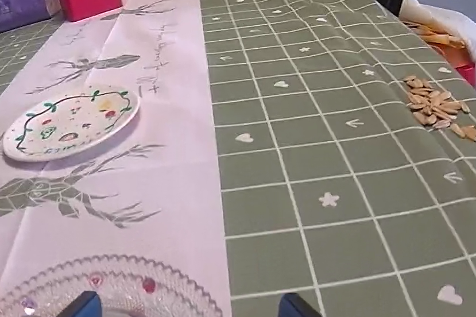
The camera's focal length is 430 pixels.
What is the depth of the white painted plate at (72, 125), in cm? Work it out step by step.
True size ≈ 14.7 cm
Edge pixels: (1, 147), (139, 101)
Size in pixels = sqrt((139 - 1)^2 + (147 - 101)^2) = 145 px
Distance from the camera = focal length * true size / size in pixels = 430 * 14.7 / 145 = 43.6 cm
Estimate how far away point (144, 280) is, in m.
0.256
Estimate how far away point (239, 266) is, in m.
0.253
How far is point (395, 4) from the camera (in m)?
0.641
